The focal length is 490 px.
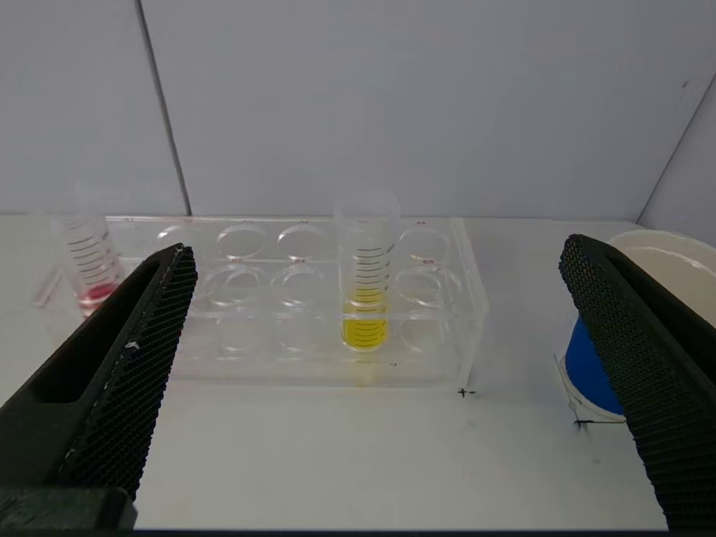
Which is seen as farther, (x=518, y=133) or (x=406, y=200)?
(x=406, y=200)

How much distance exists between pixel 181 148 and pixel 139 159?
0.038 metres

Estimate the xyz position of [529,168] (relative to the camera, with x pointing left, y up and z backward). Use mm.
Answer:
(-140, 82, -403)

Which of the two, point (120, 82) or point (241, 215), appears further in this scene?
point (241, 215)

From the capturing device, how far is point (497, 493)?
0.836ft

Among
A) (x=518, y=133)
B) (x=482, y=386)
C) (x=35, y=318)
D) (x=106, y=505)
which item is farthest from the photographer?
(x=518, y=133)

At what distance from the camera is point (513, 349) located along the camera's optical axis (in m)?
0.326

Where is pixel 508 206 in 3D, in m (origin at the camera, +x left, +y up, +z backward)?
(-0.131, 0.053, -0.428)

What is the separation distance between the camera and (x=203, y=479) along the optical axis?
25.3 centimetres

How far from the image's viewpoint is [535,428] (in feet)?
0.931

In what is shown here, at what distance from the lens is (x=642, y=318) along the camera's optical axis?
0.308ft

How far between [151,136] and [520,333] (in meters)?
0.311

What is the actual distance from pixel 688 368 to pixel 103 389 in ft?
0.320

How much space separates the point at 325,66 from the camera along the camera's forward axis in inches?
13.33

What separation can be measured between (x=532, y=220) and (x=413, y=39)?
192mm

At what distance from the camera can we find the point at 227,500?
0.807 ft

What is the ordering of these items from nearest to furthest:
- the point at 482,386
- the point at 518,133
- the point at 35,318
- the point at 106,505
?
the point at 106,505 < the point at 482,386 < the point at 35,318 < the point at 518,133

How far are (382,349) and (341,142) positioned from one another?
17.2 cm

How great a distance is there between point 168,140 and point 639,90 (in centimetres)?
35.4

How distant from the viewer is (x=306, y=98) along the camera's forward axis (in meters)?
0.355

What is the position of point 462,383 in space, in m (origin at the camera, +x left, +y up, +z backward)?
(-0.064, -0.070, -0.296)

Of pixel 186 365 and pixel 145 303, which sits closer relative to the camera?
pixel 145 303

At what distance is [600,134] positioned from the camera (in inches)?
15.11
